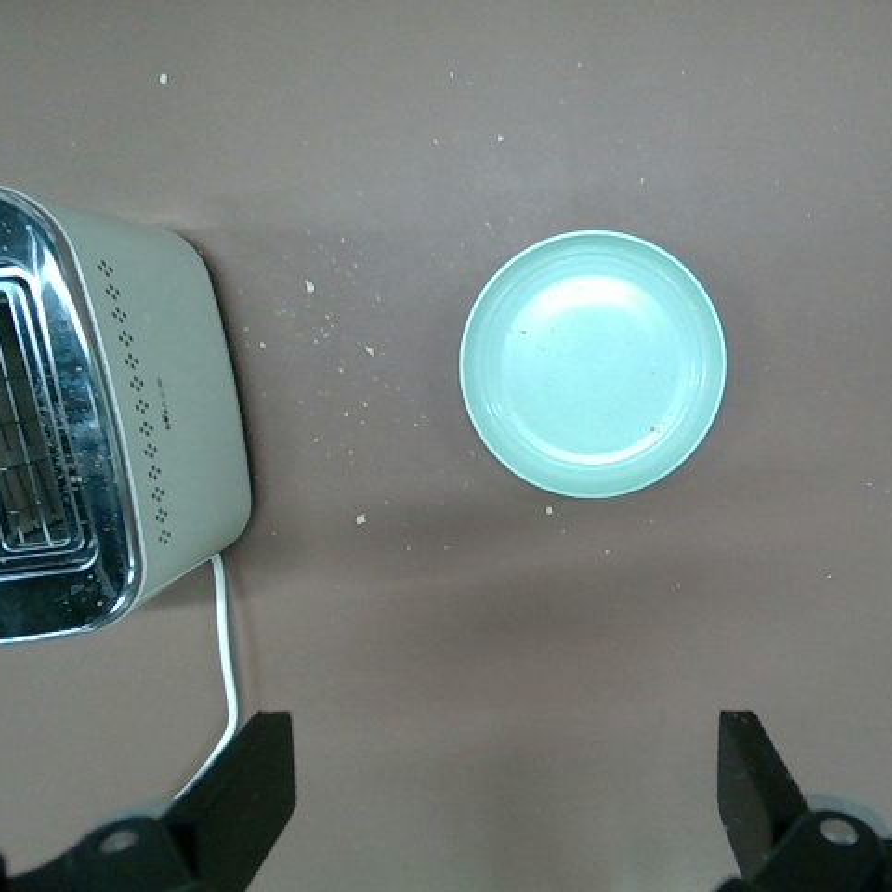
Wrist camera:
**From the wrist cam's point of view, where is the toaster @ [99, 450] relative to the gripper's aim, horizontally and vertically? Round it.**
left: 0.24 m, up: 0.04 m

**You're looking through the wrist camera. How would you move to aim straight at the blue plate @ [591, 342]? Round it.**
right: 0.04 m, up: 0.11 m

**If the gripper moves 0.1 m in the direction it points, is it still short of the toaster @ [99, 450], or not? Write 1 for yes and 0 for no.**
1

